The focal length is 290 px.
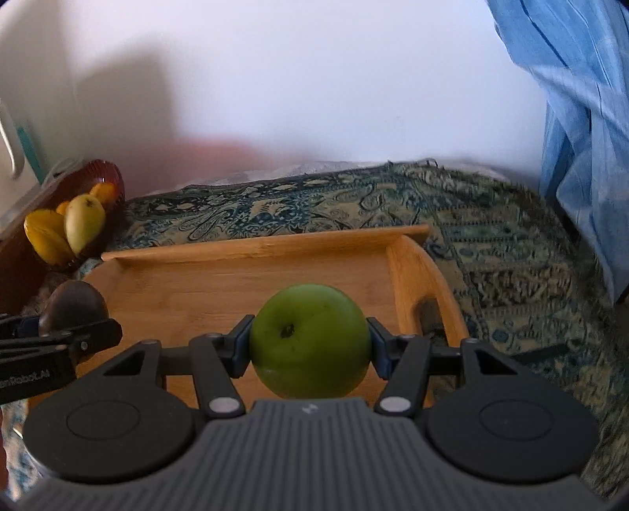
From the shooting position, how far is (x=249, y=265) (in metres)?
0.280

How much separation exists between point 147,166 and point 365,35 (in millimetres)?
504

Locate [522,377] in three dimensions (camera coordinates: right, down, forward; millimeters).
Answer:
(55, 33, 56)

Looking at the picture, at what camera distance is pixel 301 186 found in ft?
1.421

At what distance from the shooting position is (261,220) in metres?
0.365

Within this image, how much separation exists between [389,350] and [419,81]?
469mm

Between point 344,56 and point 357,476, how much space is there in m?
0.506

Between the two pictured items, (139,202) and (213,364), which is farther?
(139,202)

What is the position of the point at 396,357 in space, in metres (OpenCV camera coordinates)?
(0.029, 0.037, 0.094)

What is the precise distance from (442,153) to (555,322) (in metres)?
0.386

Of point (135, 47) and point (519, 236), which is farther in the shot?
point (135, 47)

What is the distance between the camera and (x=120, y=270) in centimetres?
30.1

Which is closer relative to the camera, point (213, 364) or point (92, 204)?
point (213, 364)

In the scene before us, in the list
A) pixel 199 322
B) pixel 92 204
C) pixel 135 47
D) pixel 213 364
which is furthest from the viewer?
pixel 135 47

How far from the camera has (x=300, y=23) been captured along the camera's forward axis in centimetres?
36.7

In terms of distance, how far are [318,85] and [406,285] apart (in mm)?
377

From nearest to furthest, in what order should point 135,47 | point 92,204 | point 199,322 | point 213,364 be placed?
point 213,364, point 199,322, point 92,204, point 135,47

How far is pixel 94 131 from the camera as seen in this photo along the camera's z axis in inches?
19.44

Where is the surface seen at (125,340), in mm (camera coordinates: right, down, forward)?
(-173, 84, 225)

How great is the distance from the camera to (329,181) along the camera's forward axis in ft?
1.432

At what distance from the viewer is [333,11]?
13.72 inches

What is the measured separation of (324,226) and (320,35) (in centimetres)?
32.1

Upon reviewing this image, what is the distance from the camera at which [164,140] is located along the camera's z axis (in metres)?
0.513
